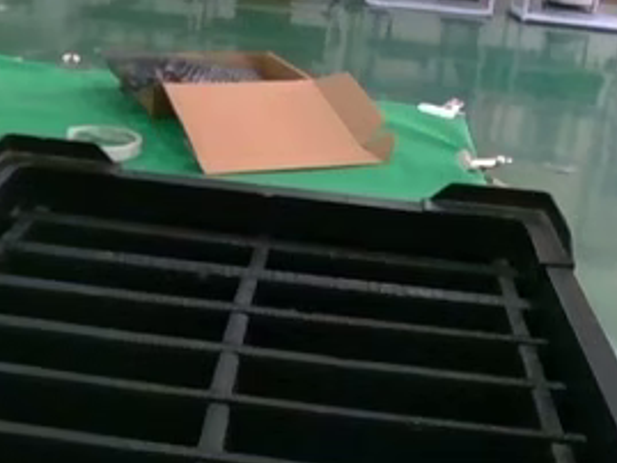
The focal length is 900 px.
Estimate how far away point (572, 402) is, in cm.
38.4
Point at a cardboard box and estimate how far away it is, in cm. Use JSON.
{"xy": [285, 120], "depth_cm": 102.0}
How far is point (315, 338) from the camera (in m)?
0.435
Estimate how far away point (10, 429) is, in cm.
34.1
